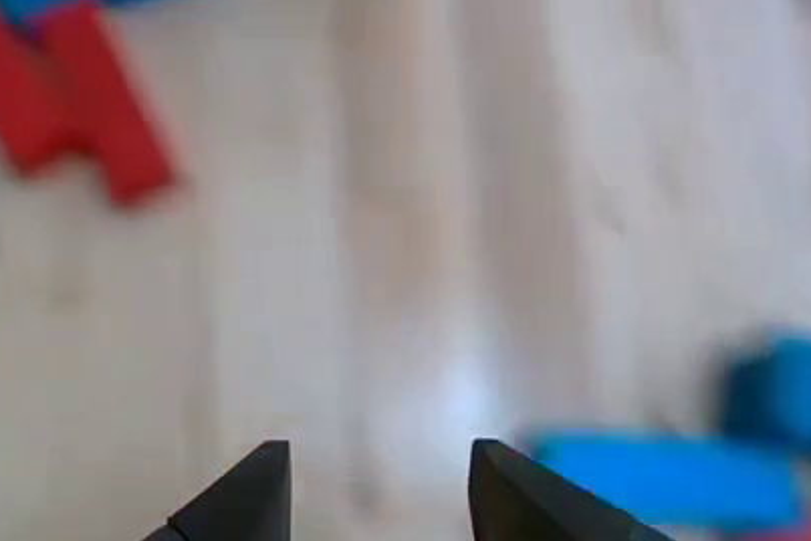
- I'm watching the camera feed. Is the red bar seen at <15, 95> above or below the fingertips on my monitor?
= above
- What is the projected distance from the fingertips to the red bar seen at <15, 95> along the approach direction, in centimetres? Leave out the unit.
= 13.7
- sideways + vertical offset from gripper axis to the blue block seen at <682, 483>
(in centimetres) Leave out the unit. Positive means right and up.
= 9.6, -4.5
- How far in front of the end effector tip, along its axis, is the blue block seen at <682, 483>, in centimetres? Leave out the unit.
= 6.9
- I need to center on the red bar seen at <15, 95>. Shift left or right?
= left
